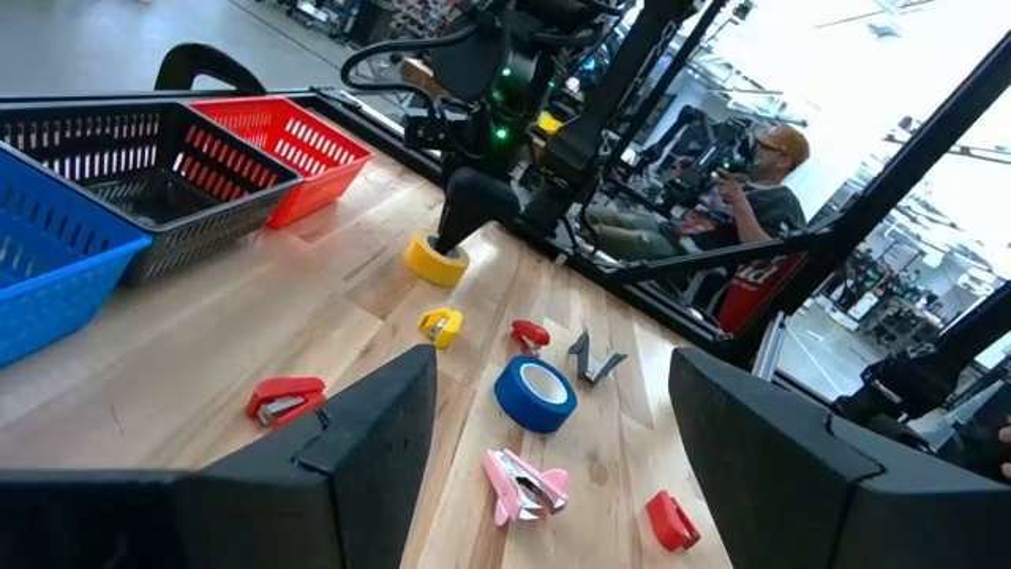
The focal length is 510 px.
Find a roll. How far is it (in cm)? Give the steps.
Pixel: (534, 394)
Opposite edges: (504, 371), (565, 419)
Size in pixels = √((565 − 504)² + (419 − 371)²) = 78 px
Physical size ≈ 5.9 cm
Depth = focal length × physical size ÷ size in pixels = 510 × 5.9 ÷ 78 = 38.6 cm
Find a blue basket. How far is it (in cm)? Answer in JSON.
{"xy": [68, 242], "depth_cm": 25.0}
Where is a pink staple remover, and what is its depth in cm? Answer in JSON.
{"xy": [528, 489], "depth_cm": 31.8}
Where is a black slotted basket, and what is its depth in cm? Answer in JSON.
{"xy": [191, 184], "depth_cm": 39.0}
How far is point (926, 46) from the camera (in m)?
3.292
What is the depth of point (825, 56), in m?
3.480
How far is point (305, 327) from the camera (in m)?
0.348
